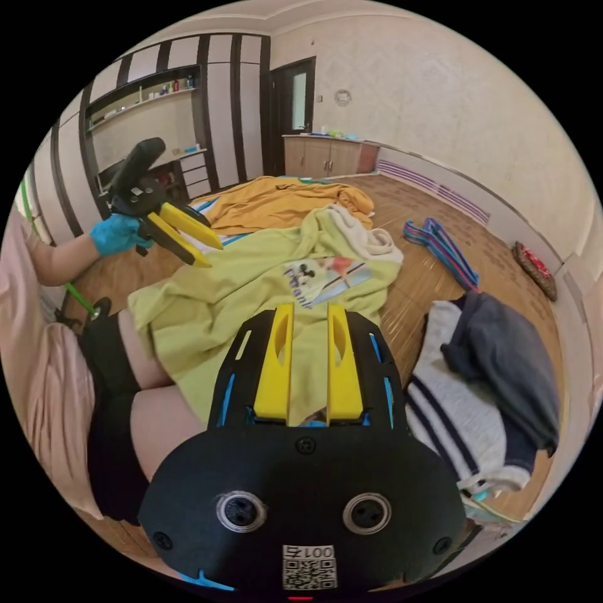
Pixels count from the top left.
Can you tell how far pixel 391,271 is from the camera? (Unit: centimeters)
44.8 cm, roughly.
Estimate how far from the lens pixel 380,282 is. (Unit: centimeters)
It's about 41.9 cm away.
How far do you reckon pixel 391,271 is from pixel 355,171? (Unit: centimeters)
About 187.7 cm, straight-line.
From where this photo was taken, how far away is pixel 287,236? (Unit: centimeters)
52.2 cm, roughly.
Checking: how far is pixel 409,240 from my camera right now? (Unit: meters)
0.673 m, roughly.
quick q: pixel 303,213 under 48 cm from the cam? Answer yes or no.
No.
